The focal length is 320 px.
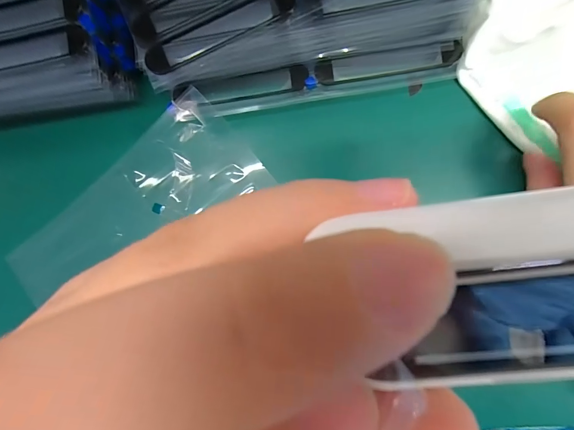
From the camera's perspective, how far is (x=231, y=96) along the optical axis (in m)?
0.190

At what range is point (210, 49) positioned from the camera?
0.161 metres

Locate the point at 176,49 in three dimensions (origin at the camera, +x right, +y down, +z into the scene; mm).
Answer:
(-55, -82, 162)

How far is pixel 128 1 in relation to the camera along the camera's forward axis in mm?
165

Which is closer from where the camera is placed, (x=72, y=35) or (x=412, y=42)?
(x=72, y=35)

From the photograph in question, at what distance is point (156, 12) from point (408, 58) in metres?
0.138

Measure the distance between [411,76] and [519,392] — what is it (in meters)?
0.193

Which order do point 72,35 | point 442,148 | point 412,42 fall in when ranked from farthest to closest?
1. point 442,148
2. point 412,42
3. point 72,35

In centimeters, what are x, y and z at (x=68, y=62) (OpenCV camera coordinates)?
(-11.0, -7.7, 16.4)

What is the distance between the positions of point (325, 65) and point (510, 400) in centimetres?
21.8

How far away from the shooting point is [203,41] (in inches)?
6.38

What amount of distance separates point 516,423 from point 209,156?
23.2 centimetres

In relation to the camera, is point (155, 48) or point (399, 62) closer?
point (155, 48)

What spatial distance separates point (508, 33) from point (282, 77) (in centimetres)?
12.5

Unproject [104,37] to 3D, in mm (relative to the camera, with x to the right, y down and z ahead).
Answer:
(-100, -97, 177)

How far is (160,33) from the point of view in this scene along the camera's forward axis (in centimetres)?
16.3

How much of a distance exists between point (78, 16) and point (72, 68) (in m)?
0.025

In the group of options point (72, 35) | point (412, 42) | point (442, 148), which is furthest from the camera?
point (442, 148)

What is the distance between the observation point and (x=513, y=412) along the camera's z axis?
7.15 inches

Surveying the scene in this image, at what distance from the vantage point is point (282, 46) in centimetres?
17.1

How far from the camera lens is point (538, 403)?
0.180 meters

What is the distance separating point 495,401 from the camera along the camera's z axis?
7.31 inches

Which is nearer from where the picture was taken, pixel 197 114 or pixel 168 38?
pixel 168 38
